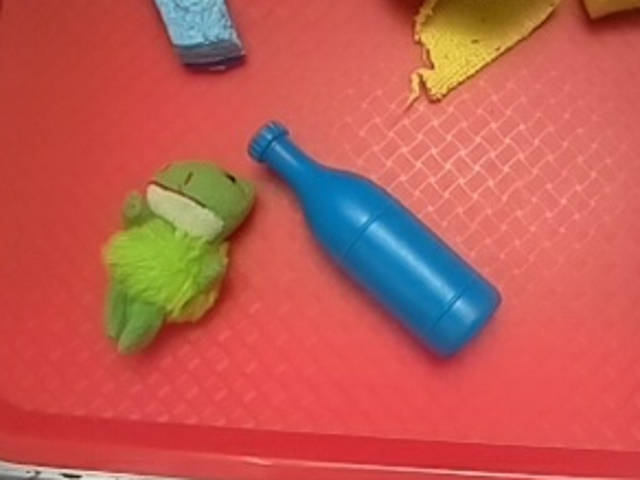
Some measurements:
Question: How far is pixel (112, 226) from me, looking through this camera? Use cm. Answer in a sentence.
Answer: The camera is 31.6 cm from pixel (112, 226).

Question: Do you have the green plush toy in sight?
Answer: Yes.

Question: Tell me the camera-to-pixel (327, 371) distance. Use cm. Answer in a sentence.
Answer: It's roughly 29.6 cm from the lens.

